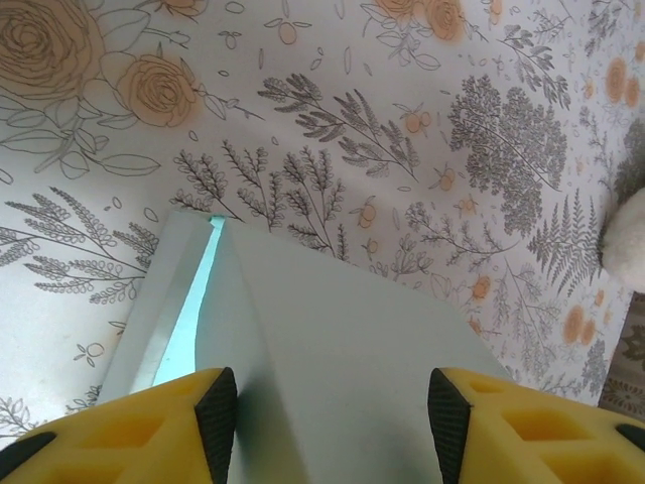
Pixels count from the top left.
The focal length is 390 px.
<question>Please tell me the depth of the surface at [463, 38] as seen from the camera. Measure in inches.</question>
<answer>It's roughly 10 inches from the lens.</answer>
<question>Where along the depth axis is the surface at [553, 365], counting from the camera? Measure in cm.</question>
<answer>Close to 39 centimeters.</answer>
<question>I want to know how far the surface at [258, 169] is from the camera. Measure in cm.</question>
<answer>Estimated at 18 centimeters.</answer>
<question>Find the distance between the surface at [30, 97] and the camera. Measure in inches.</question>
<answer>5 inches.</answer>
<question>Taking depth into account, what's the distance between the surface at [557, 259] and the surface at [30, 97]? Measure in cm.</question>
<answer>Just about 39 centimeters.</answer>
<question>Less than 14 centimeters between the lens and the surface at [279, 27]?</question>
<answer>nope</answer>
